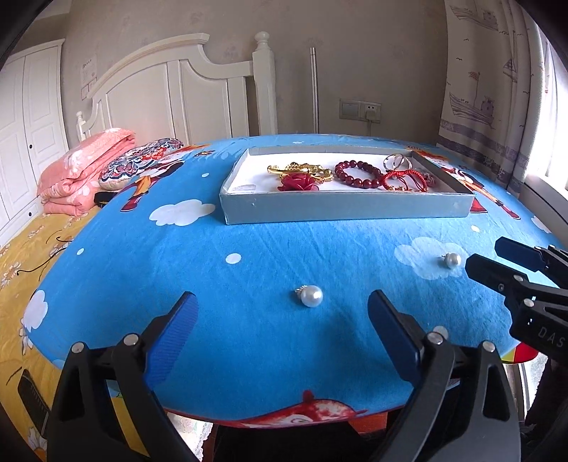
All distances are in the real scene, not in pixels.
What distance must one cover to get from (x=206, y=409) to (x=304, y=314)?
81 millimetres

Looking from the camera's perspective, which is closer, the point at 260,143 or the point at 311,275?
the point at 311,275

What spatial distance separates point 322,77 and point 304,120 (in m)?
0.206

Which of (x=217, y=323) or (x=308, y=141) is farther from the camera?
(x=308, y=141)

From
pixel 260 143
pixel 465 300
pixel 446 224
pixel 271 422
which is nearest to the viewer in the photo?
pixel 271 422

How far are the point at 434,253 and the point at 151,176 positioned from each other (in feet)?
1.503

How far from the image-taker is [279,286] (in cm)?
14.7

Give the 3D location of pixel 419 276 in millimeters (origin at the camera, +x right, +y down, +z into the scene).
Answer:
(105, 33, 143)

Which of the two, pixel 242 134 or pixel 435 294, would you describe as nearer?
pixel 435 294

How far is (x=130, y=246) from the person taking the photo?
0.623 feet

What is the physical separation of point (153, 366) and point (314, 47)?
910 millimetres

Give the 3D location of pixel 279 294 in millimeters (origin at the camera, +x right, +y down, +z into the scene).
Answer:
(-2, 40, 142)

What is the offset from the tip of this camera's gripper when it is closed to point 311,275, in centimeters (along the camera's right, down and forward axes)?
(2.1, -0.5, 2.3)

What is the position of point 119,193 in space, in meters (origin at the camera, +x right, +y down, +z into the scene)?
(-0.304, -0.075, 0.319)

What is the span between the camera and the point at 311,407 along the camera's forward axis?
0.082 metres

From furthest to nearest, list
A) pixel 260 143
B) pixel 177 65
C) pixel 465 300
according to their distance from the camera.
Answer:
pixel 177 65 > pixel 260 143 > pixel 465 300

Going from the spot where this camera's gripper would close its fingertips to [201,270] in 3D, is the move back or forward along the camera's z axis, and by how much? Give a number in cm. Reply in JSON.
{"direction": "forward", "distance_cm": 3.1}

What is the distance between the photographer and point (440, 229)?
0.189m

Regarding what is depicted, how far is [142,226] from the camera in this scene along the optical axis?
0.723 feet

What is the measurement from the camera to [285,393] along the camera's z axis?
8.8cm

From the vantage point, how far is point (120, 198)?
300mm

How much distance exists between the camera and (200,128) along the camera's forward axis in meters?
0.884

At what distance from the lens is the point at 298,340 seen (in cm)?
11.4

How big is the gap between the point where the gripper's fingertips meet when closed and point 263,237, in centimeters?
7.1

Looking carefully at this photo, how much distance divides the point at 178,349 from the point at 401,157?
0.397 meters

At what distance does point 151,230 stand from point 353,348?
224 millimetres

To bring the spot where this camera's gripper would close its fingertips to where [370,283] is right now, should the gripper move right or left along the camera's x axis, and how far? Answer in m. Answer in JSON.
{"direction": "right", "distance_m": 0.062}
